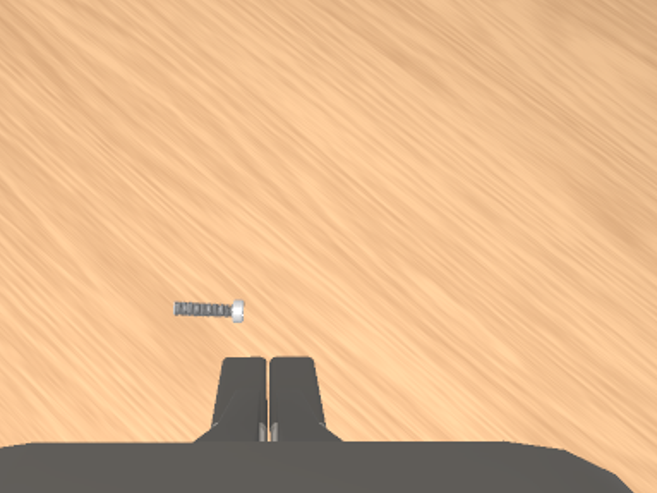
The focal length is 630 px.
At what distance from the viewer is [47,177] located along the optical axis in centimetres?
35.2

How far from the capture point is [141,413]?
1.051ft

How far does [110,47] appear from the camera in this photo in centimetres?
38.2

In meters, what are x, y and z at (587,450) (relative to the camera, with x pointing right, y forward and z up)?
(0.132, 0.340, -0.105)

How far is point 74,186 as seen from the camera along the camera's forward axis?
0.35m

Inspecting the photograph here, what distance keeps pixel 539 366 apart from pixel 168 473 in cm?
32.7

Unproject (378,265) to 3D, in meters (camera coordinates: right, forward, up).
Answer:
(0.027, 0.358, -0.011)

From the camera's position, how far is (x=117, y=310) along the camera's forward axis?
1.097 ft

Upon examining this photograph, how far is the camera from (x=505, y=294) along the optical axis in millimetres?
361

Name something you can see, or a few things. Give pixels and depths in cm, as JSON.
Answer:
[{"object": "bolt", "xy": [211, 310], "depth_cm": 33.2}]

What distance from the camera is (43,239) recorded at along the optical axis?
34.1cm

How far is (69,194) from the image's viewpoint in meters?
0.35
